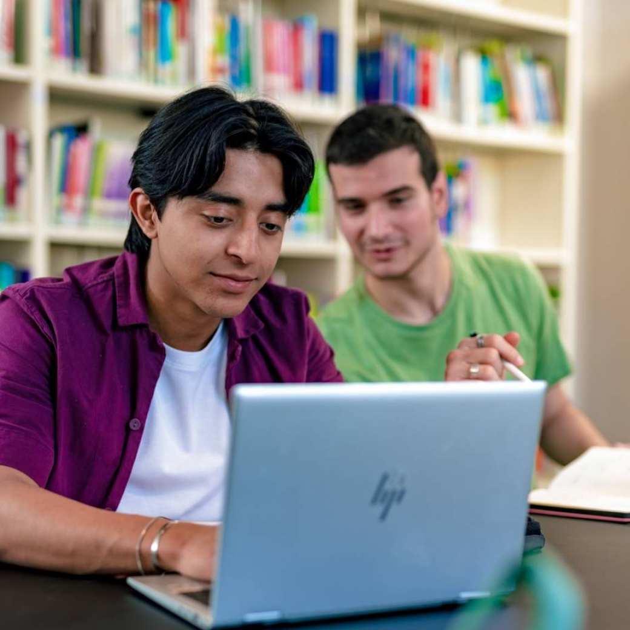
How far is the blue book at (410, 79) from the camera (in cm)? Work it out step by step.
Edge pixels: (411, 43), (410, 107)
True size ≈ 20.4 cm
Apparent size = √((411 − 410)² + (107 − 43)²) = 64 px
Focal length ≈ 1050 px
Depth = focal length × true size / apparent size = 1050 × 20.4 / 64 = 334.7 cm
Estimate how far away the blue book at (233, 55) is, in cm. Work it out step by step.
Edge pixels: (234, 15), (233, 88)
True size ≈ 20.7 cm
Apparent size = √((234 − 233)² + (88 − 15)²) = 73 px
Depth = focal length × true size / apparent size = 1050 × 20.7 / 73 = 297.7 cm
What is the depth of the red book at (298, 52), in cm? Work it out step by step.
Edge pixels: (297, 22), (298, 92)
True size ≈ 20.5 cm
Apparent size = √((298 − 297)² + (92 − 22)²) = 70 px
Depth = focal length × true size / apparent size = 1050 × 20.5 / 70 = 307.5 cm
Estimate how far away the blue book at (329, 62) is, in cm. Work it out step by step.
Edge pixels: (328, 29), (328, 95)
True size ≈ 19.7 cm
Apparent size = 95 − 29 = 66 px
Depth = focal length × true size / apparent size = 1050 × 19.7 / 66 = 313.4 cm
